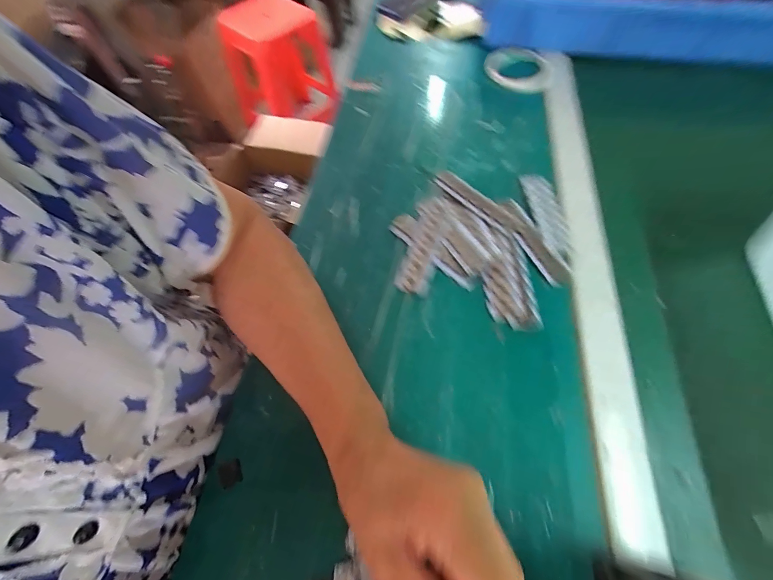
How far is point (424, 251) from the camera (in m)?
0.348
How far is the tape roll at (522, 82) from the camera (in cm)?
50.8
